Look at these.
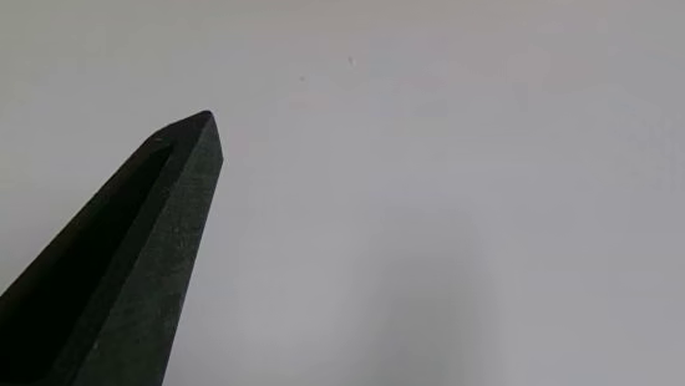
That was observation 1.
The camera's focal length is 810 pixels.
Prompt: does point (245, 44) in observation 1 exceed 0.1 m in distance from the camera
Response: yes

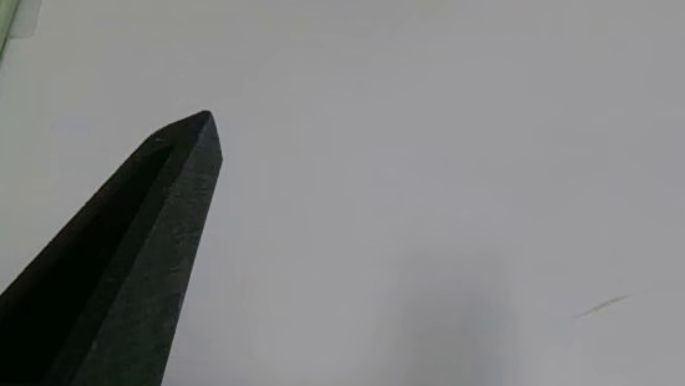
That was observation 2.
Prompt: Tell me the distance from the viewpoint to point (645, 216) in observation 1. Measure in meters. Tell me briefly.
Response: The depth is 0.277 m.

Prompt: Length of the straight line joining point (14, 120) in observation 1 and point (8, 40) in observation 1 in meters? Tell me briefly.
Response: 0.033 m or so.

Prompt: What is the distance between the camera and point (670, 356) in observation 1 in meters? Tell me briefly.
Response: I'd say 0.249 m.

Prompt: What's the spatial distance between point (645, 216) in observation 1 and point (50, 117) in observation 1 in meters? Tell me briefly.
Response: Just about 0.202 m.

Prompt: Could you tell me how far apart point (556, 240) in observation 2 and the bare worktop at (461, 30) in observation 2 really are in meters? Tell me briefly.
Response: Straight line: 0.096 m.

